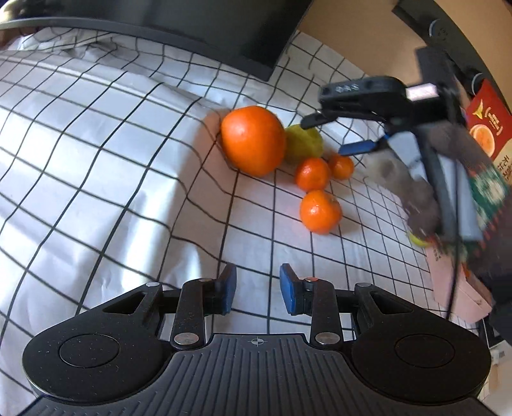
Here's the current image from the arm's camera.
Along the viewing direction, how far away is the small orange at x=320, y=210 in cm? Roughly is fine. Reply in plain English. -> The small orange at x=320, y=210 sits 24 centimetres from the camera.
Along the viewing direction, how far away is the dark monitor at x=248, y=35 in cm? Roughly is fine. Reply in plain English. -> The dark monitor at x=248, y=35 sits 22 centimetres from the camera.
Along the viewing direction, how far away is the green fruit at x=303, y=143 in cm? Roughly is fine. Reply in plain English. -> The green fruit at x=303, y=143 sits 29 centimetres from the camera.
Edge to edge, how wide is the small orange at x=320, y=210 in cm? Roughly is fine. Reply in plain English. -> The span of the small orange at x=320, y=210 from edge to edge is 5 centimetres.
